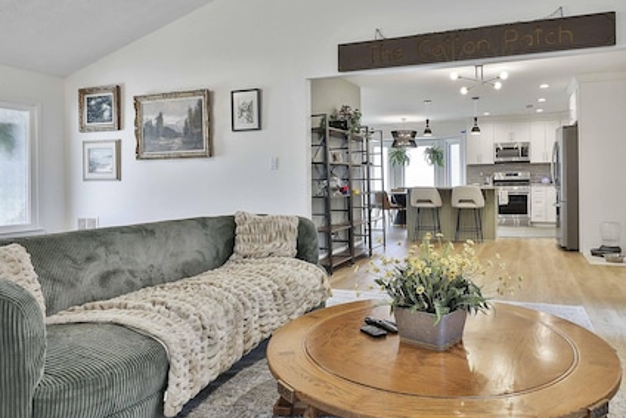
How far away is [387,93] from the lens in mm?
7323

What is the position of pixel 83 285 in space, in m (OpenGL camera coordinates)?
(-1.12, -0.37, -2.40)

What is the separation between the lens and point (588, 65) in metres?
5.26

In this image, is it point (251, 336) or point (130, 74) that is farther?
point (130, 74)

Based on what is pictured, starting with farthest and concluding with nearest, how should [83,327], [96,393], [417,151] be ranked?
[417,151]
[83,327]
[96,393]

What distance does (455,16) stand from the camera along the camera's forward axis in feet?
12.9

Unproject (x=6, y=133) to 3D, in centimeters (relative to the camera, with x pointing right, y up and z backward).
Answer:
(-334, 85, -533)

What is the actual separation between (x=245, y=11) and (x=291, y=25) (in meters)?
0.58

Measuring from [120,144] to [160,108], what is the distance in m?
0.70

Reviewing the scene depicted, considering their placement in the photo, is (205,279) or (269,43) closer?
(205,279)

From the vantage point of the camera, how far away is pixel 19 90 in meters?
5.37

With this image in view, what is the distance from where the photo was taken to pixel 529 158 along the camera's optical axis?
30.4 feet

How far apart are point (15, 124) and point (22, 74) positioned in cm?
57

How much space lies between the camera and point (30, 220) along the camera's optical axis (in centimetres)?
556

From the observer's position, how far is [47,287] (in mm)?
2235

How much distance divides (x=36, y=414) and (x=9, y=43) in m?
4.58

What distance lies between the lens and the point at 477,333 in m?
1.75

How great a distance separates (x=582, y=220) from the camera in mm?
5678

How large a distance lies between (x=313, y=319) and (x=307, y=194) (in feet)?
8.97

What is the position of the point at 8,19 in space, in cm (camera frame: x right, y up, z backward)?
(-278, 175, -439)

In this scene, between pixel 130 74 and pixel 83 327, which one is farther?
pixel 130 74

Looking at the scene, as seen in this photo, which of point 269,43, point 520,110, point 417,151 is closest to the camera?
point 269,43

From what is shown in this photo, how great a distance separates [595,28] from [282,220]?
2.97 m
